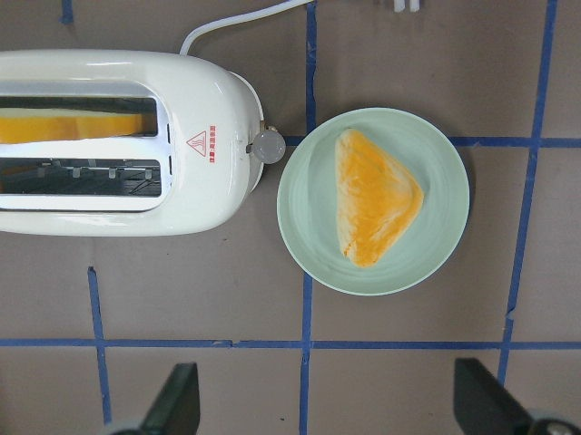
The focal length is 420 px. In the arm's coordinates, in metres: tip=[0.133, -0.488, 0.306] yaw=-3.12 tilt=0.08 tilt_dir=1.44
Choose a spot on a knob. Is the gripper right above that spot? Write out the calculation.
Knob: at (270, 145)
Going straight down, the gripper lands at: (307, 223)
Offset right in the image ≈ -0.029 m
Offset up in the image ≈ 0.085 m
Image right, in the arm's axes = (cos(yaw), sin(yaw)) = (cos(-3.12), sin(-3.12)) = (-1.000, -0.022)
Image up, in the arm's axes = (-sin(yaw), cos(yaw)) = (0.022, -1.000)
Move = offset right × image right + offset up × image up = -0.029 × (-1.000, -0.022) + 0.085 × (0.022, -1.000) = (0.031, -0.084) m
Goal = tip + move = (0.133, -0.488) + (0.031, -0.084) = (0.164, -0.572) m
Distance to move = √(0.031² + (-0.084)²) = 0.090 m
Lined up (within 0.02 m)? 0.090 ≥ 0.02, so no
